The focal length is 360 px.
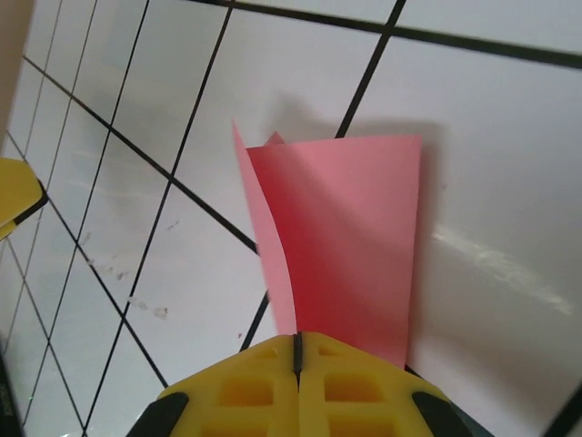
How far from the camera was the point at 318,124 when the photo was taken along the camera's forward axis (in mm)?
145

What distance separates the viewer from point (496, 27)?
10.6cm

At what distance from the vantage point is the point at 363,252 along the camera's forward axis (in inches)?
4.91

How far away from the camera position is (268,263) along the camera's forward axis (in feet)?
0.500

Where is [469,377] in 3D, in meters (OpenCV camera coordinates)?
(0.052, 0.045, 0.103)

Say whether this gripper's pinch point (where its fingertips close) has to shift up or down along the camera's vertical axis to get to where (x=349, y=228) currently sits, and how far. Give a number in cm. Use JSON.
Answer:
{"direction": "up", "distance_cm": 3.2}

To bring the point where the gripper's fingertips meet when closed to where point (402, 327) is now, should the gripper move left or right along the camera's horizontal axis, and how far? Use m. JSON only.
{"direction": "right", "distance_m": 0.034}

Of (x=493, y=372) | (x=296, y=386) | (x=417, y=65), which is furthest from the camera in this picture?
(x=417, y=65)

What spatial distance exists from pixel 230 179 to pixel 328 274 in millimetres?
74

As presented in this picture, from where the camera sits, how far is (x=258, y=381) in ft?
0.232

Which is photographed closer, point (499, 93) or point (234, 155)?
point (499, 93)

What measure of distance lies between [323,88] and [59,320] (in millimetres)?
302

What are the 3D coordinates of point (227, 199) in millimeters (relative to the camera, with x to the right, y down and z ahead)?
(-31, -11, 177)

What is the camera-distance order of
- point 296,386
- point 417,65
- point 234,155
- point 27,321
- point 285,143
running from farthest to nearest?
point 27,321 → point 234,155 → point 285,143 → point 417,65 → point 296,386

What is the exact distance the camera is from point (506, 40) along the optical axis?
104 mm

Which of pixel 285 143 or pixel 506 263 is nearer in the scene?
pixel 506 263

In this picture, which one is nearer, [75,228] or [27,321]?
[75,228]

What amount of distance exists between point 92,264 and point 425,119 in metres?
0.259

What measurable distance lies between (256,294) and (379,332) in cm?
6.1

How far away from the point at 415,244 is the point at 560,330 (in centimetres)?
4.4

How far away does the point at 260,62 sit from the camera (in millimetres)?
170

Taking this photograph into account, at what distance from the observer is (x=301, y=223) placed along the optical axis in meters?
0.141

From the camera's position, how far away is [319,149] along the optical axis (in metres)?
0.137

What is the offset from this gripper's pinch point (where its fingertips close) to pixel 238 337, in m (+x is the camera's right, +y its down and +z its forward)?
(-0.026, 0.018, 0.072)

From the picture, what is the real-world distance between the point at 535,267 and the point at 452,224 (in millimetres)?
24

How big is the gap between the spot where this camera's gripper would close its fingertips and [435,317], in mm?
46

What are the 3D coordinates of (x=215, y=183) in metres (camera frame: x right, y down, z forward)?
(-0.038, -0.020, 0.184)
